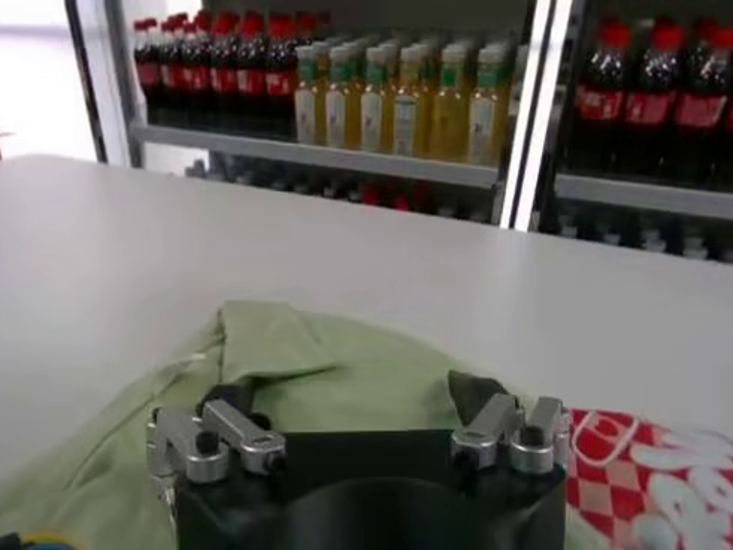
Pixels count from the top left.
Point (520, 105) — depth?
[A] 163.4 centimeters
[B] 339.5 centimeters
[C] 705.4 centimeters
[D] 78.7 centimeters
[D] 78.7 centimeters
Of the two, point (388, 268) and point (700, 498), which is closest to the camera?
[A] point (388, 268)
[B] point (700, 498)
[B] point (700, 498)
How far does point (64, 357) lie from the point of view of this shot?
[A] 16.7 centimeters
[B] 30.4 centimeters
[B] 30.4 centimeters
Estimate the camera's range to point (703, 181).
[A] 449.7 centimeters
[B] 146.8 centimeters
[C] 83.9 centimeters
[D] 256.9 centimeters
[C] 83.9 centimeters
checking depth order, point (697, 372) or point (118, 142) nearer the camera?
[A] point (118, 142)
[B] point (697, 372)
[B] point (697, 372)
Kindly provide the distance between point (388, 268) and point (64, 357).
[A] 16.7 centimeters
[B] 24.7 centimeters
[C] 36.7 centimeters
[B] 24.7 centimeters
